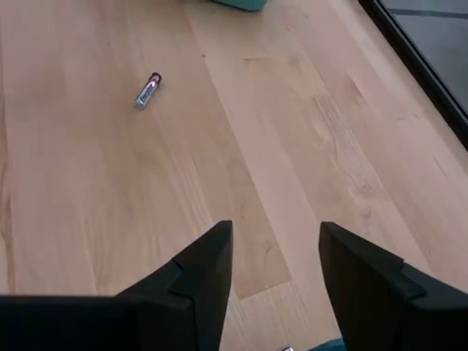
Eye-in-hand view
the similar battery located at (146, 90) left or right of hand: left
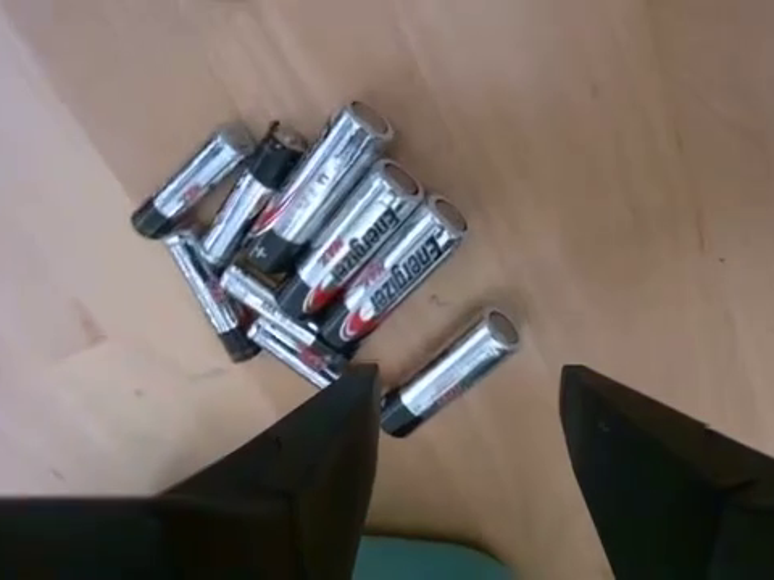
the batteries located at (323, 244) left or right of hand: left
